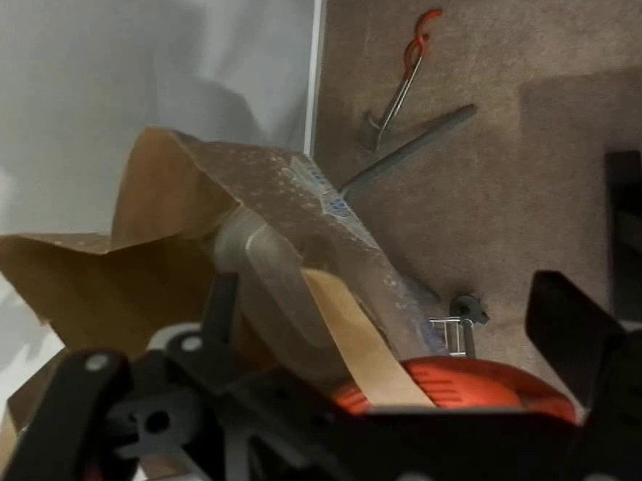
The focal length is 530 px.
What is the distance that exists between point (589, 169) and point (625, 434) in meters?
1.570

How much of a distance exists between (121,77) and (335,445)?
2.073 ft

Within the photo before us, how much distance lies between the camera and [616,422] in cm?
8.7

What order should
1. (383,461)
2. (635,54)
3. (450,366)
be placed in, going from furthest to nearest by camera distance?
(635,54), (450,366), (383,461)

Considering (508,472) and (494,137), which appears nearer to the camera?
(508,472)

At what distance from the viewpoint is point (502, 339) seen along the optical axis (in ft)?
5.317

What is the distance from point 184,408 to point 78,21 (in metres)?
0.540

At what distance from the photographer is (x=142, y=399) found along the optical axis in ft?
0.351

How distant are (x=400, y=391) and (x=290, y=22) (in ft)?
4.060

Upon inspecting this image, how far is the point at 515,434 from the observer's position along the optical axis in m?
0.092

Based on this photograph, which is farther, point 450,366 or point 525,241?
point 525,241

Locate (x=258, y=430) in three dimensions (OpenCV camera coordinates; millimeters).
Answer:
(-10, 31, 87)

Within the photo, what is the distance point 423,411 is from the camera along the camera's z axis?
0.099 meters

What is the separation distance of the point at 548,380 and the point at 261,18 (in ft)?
4.239

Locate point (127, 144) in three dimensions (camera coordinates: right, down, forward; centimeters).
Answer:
(-23.9, -11.9, 64.5)

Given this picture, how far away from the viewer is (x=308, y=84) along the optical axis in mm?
1521

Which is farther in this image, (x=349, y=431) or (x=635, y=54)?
(x=635, y=54)

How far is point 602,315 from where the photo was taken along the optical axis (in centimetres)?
13.3

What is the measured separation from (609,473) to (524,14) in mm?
1580

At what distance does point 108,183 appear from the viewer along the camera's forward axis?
616mm

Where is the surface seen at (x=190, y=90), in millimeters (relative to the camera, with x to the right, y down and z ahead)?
(-199, -229, 799)

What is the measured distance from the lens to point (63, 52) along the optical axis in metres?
0.516

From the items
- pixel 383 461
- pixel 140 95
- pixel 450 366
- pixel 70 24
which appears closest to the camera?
pixel 383 461
